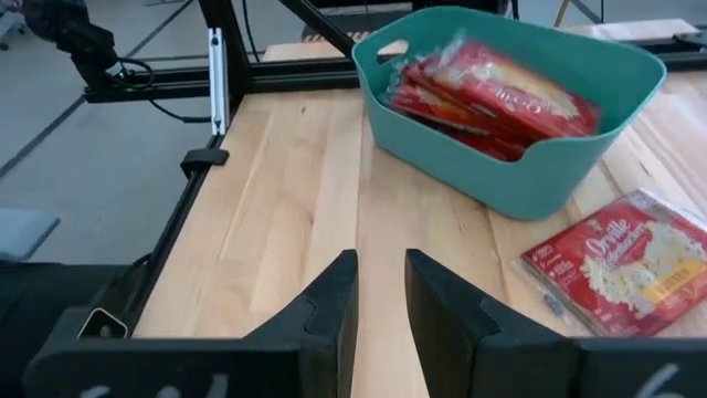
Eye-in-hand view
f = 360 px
After flipping this image so left swaps with right, is the packet seen at column 620, row 265 on the left or right?

Left.

If this photo were cropped to just its right half, would most of the packet seen at column 620, row 265 survive the crop?

Yes.

